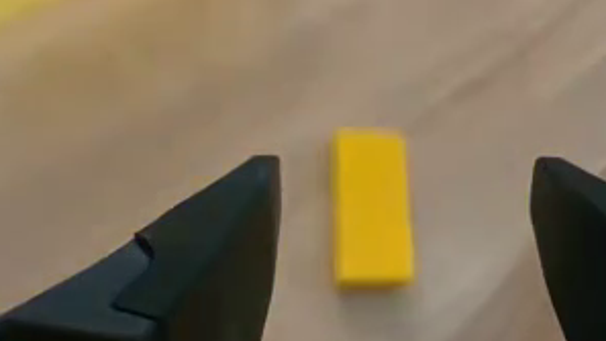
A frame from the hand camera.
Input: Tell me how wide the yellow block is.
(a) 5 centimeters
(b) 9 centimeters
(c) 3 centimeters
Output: c
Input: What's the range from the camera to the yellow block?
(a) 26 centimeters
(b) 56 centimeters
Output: a
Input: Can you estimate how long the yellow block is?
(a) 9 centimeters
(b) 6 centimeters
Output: b
